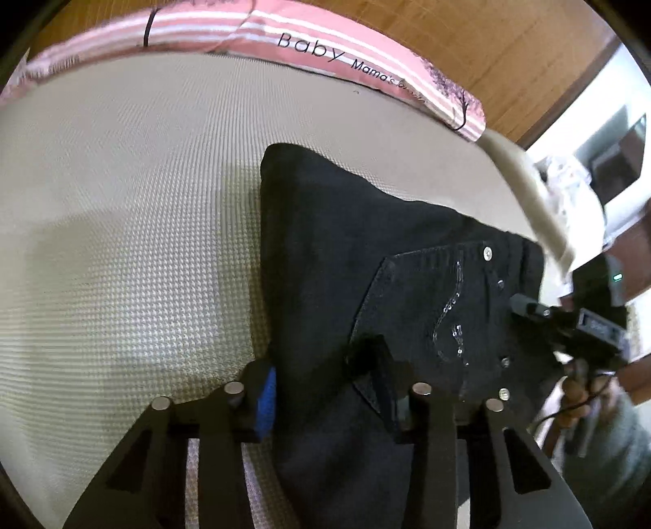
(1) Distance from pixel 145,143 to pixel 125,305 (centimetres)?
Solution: About 12.8cm
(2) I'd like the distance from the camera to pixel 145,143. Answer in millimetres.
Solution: About 135mm
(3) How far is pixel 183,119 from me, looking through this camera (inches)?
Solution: About 6.2in
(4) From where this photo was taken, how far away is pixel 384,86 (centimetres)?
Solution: About 32.2cm
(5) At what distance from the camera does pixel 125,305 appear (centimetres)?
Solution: About 10.0cm
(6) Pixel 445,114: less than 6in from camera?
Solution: Nope
